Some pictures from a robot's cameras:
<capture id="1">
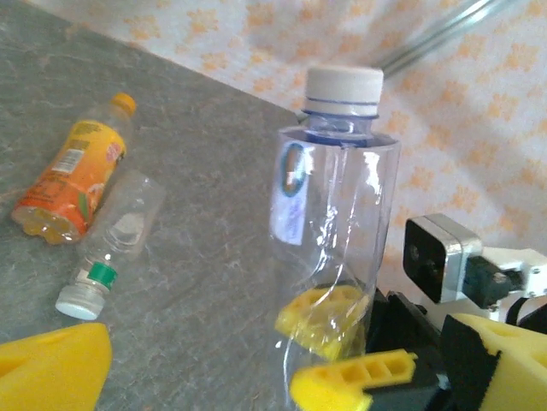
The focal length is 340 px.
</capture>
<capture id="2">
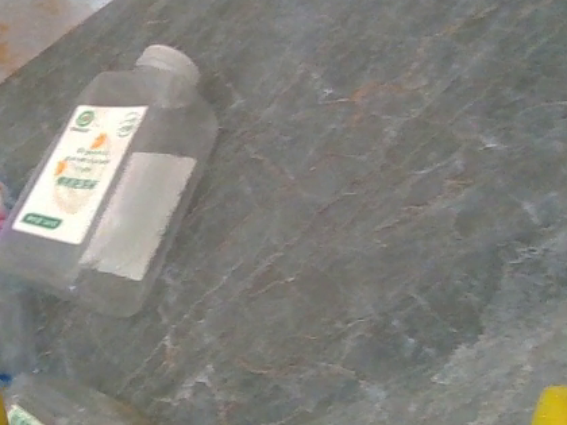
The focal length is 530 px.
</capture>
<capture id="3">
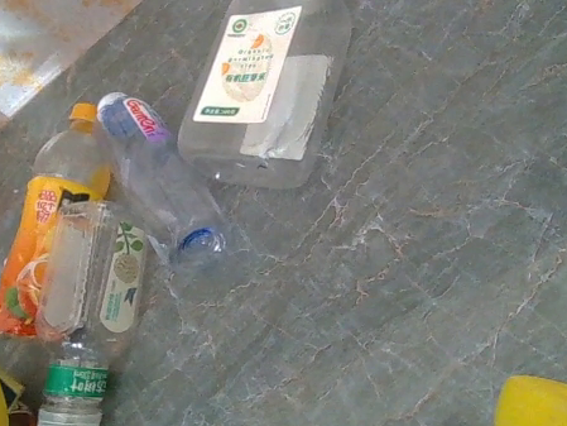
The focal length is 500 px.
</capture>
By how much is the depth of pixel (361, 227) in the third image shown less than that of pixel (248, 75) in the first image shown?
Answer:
0.39 meters.
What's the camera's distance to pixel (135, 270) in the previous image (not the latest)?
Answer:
About 0.28 meters.
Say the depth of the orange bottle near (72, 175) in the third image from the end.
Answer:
About 0.33 meters.
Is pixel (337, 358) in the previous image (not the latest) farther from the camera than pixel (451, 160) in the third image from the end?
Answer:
Nope.
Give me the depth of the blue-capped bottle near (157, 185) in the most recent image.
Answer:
About 0.33 meters.
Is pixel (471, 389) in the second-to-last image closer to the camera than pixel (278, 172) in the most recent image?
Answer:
Yep.
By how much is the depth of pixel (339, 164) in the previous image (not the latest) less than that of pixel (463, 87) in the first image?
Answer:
0.40 meters.
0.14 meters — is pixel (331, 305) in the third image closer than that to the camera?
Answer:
Nope.
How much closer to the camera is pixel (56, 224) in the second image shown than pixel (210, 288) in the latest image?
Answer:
0.06 meters.
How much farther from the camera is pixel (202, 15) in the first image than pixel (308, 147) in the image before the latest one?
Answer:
0.22 meters.
